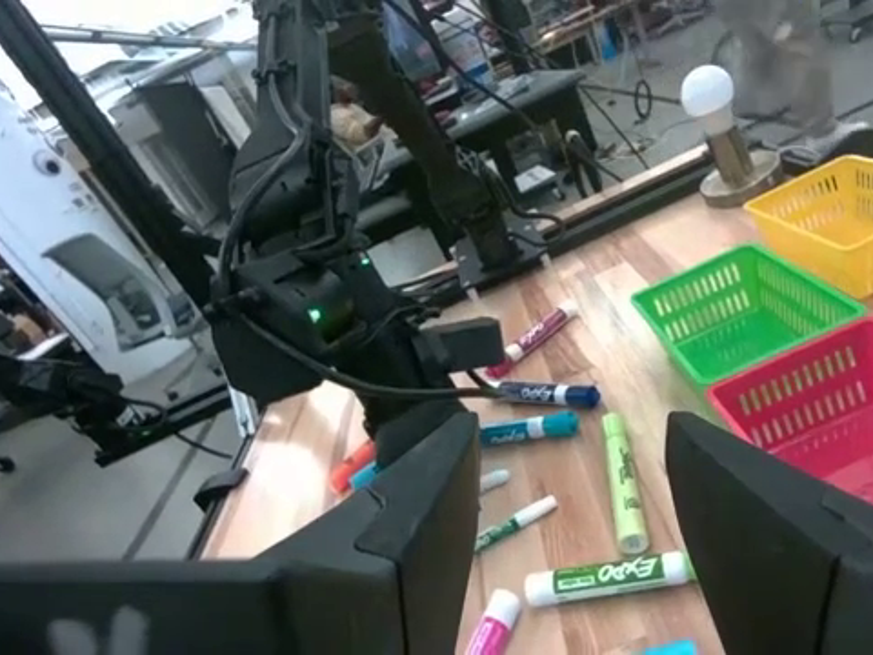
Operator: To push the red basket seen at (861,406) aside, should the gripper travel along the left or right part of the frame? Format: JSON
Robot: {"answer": "right"}
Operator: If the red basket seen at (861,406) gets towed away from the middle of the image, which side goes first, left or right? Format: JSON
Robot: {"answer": "right"}
